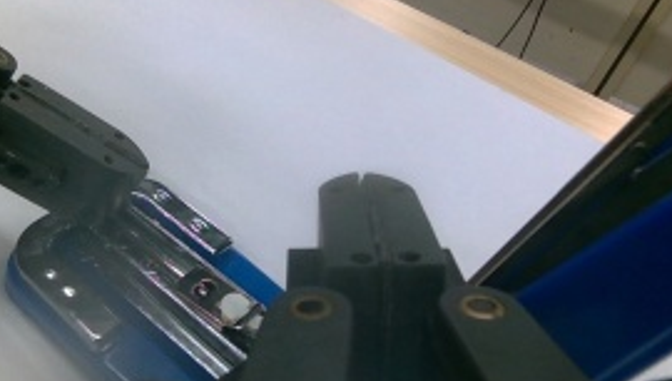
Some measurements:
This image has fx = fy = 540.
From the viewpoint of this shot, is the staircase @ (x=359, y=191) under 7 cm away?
I can't spot any staircase.
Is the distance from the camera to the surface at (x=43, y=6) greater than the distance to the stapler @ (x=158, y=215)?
yes
